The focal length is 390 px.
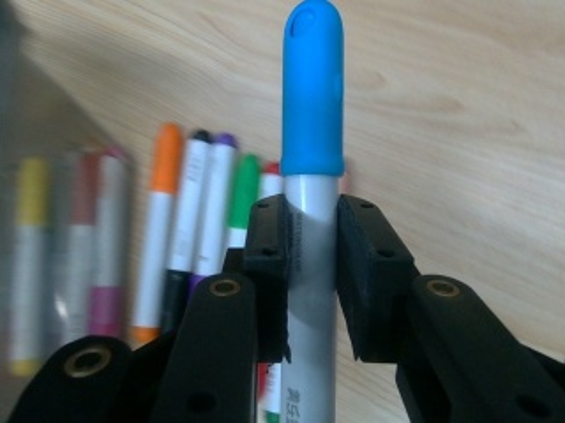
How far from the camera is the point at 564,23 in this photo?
239 mm

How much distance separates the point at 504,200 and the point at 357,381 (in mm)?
133

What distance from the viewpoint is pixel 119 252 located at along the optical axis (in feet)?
0.76

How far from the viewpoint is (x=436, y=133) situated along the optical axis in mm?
235

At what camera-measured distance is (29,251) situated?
0.788 feet

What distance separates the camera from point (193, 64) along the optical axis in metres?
0.27

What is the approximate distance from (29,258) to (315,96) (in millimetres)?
228

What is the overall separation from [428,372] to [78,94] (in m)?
0.29

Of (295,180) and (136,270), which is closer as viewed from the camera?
(295,180)

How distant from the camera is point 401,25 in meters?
0.25

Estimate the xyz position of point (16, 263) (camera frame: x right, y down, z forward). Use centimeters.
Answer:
(-17.2, 3.4, 24.3)

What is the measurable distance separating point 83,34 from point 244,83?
0.448 feet

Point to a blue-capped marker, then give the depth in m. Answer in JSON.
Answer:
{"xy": [309, 143], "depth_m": 0.100}

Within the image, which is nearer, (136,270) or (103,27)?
(136,270)

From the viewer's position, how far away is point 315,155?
0.10 meters

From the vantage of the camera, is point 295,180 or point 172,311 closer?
point 295,180

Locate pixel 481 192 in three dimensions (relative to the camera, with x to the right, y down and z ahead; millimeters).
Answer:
(115, -11, 225)

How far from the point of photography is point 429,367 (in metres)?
0.07
